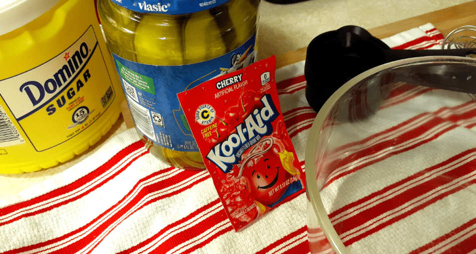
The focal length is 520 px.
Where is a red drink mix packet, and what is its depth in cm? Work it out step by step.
Pixel: (244, 141)
Edges: (227, 73), (263, 213)
Size in pixels = √((263 - 227)² + (213 - 73)²) = 145 px
Actual size ≈ 9.8 cm
Depth = focal length × actual size / size in pixels = 520 × 9.8 / 145 = 35.1 cm
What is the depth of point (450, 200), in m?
0.377
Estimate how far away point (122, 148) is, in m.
0.411
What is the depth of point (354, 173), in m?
0.376
